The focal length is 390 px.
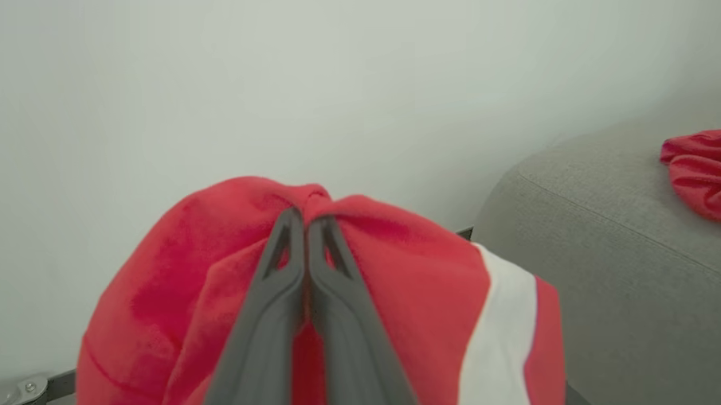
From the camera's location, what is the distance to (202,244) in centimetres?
11.4

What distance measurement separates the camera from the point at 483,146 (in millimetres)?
878

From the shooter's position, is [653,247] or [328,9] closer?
[653,247]

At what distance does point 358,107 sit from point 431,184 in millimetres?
261

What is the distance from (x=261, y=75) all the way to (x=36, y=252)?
0.452 metres

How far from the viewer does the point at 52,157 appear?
0.502 m

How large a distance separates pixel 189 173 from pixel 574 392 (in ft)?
2.124

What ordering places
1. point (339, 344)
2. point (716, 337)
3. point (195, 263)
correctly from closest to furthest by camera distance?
point (339, 344), point (195, 263), point (716, 337)

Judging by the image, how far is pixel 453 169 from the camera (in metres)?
0.868

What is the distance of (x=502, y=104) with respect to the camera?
84.5 centimetres

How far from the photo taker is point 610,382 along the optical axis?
48.3cm

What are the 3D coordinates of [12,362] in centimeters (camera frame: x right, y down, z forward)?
(-60.2, 28.1, 58.9)

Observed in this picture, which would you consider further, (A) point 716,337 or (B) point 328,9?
(B) point 328,9

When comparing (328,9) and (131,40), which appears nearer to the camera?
(131,40)

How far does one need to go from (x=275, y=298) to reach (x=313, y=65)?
60.3cm

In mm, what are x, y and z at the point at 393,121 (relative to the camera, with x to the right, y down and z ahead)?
(60, -154, 742)

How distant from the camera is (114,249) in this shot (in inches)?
23.56

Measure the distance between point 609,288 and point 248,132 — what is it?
53.4 centimetres

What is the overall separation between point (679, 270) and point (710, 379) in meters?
0.103

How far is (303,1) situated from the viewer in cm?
57.3

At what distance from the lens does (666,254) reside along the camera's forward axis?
42.4 centimetres

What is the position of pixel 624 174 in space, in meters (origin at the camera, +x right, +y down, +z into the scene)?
(0.323, -0.034, 0.506)

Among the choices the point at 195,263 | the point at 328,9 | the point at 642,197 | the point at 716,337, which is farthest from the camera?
the point at 328,9
